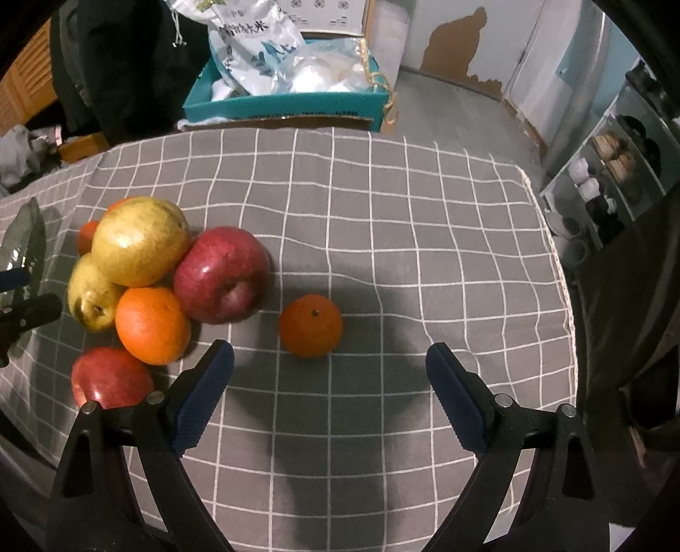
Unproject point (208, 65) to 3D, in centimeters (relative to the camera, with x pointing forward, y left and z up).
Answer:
(37.5, 25.2, 43.9)

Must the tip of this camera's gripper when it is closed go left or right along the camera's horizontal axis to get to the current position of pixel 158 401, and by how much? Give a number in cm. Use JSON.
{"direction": "left", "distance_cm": 5.6}

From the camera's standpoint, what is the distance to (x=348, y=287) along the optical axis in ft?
0.686

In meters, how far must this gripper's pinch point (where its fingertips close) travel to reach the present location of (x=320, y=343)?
0.041

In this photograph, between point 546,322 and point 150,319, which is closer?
point 150,319

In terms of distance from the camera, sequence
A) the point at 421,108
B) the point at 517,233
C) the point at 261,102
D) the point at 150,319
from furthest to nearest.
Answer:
the point at 421,108
the point at 261,102
the point at 517,233
the point at 150,319

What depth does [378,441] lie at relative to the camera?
0.165 metres

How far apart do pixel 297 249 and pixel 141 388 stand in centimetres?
16.6

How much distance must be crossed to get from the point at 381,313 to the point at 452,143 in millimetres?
964

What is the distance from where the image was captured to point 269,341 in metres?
0.198

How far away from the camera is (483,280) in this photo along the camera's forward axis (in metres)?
0.209

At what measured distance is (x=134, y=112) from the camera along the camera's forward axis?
41.1cm

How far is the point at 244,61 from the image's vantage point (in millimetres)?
343

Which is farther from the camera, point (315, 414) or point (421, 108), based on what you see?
point (421, 108)

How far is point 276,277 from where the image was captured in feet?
0.700

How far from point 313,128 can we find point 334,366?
387 millimetres

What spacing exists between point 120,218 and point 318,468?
0.210m

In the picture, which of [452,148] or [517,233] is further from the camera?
[452,148]

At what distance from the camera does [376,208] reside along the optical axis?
24.7cm

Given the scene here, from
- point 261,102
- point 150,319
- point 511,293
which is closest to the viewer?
point 150,319

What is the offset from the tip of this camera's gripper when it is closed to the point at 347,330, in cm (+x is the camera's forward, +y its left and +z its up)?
(7.1, -1.3, -0.6)

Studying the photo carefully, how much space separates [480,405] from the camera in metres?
0.065

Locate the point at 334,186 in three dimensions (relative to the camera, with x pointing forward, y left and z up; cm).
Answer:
(24.7, -0.5, 8.7)

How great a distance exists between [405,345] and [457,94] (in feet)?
4.986

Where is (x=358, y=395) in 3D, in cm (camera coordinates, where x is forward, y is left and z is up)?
(18.3, -2.2, -9.1)

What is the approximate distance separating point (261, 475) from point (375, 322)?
14.7 cm

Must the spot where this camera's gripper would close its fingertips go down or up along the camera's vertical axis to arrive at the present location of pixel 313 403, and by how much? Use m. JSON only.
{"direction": "down", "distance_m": 0.059}
